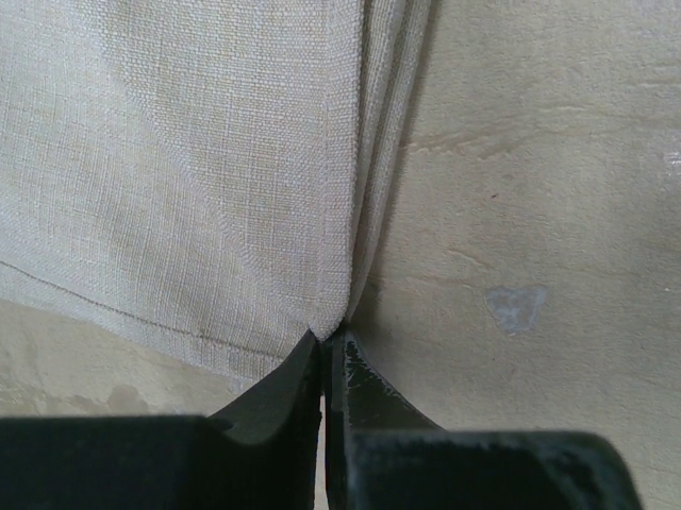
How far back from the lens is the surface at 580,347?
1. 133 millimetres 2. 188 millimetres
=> 1. 133 millimetres
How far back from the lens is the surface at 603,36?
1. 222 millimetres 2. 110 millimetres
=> 2. 110 millimetres
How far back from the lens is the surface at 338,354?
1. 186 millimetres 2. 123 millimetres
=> 2. 123 millimetres
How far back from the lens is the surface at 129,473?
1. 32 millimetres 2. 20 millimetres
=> 1. 32 millimetres
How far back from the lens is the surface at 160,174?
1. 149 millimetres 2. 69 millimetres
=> 1. 149 millimetres
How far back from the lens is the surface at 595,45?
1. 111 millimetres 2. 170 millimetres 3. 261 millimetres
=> 1. 111 millimetres
